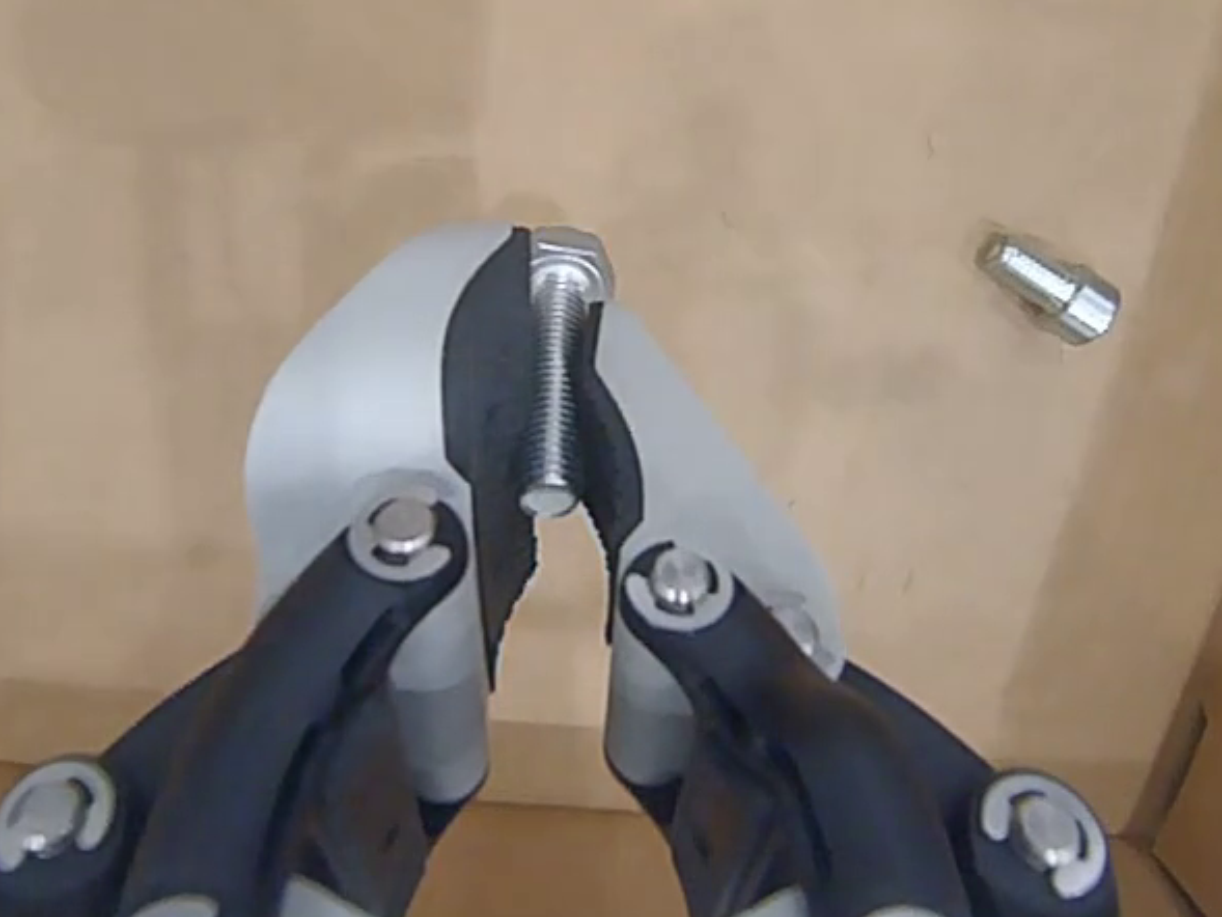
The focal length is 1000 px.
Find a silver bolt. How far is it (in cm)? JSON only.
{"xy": [1071, 299], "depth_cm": 16.5}
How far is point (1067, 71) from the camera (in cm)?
16.5
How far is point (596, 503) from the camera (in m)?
0.115
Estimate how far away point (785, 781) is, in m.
0.076
